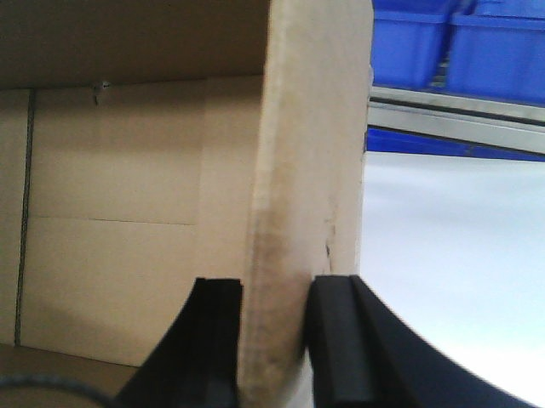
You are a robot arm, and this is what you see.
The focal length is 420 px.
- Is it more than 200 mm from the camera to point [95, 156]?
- yes
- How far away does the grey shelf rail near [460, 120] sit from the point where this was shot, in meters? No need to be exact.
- 0.79 m
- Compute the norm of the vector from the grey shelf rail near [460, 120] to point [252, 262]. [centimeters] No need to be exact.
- 81 cm
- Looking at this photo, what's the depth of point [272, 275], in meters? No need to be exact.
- 0.08 m
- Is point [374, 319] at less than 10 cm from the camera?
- yes
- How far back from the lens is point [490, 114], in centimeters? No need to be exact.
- 78 cm
